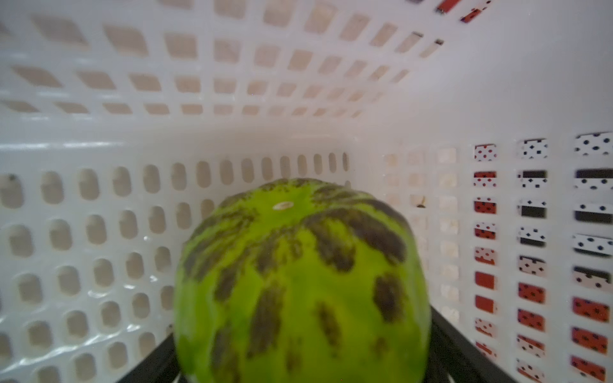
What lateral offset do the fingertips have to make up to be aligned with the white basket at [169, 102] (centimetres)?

4.9 cm left

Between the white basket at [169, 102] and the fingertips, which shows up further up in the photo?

the white basket at [169, 102]

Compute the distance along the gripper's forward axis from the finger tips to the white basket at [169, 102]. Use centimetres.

1.6 cm

